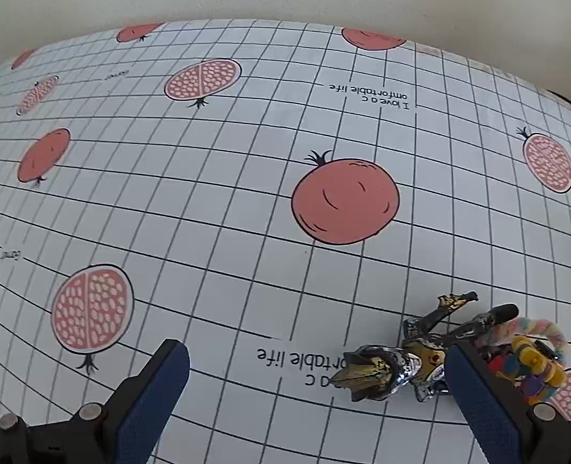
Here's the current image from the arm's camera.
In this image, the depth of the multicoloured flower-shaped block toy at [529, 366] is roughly 11.2 centimetres.
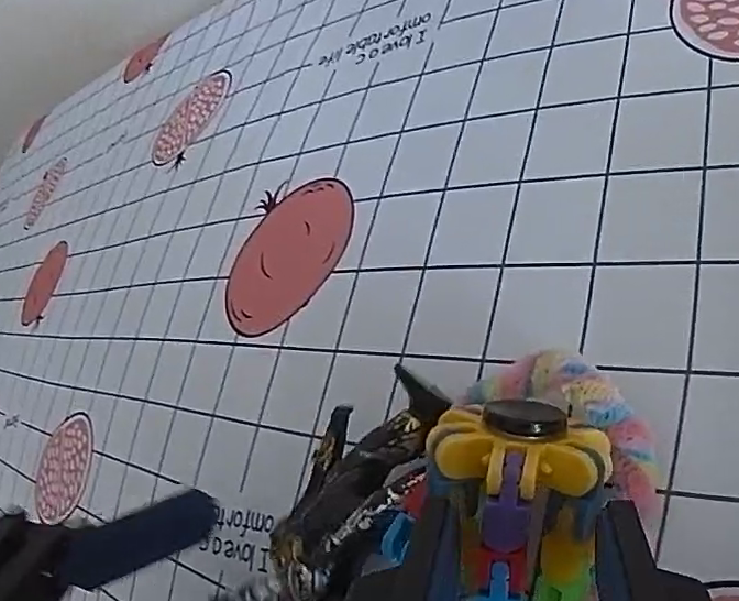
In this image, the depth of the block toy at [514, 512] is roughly 11.6 centimetres.
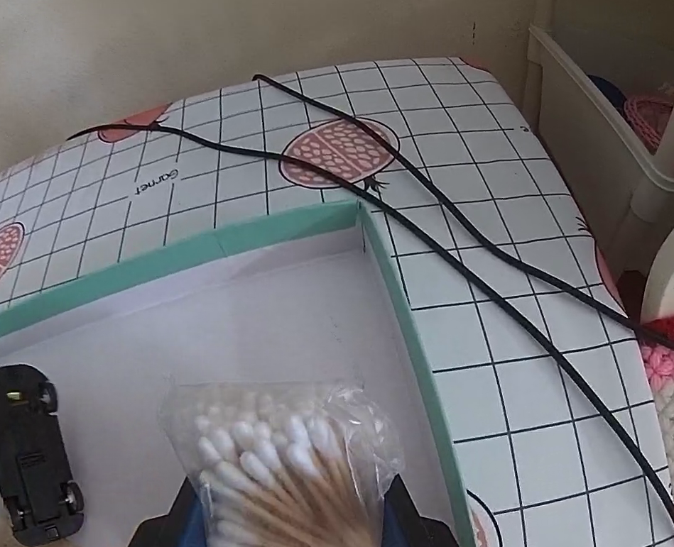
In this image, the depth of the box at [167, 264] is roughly 18.5 centimetres.
